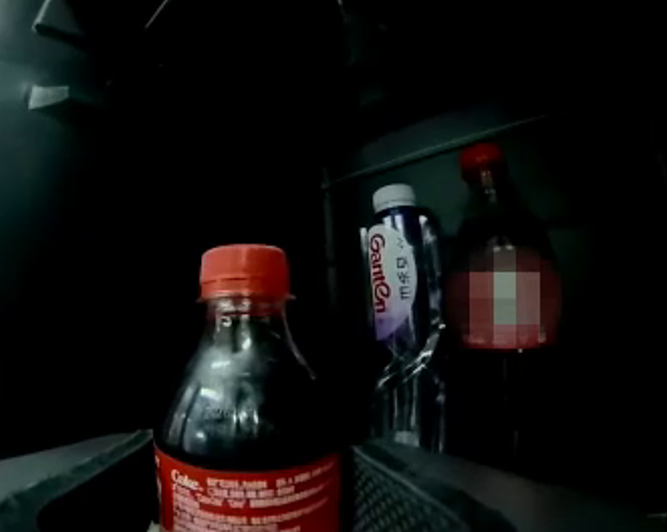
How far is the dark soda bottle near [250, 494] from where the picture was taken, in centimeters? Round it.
6 centimeters
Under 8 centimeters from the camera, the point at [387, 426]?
no
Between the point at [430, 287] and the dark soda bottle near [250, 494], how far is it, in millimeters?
170 millimeters
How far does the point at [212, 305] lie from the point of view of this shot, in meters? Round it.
0.08 meters
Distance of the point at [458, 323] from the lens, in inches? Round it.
7 inches
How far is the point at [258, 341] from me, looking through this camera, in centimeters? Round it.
8 centimeters
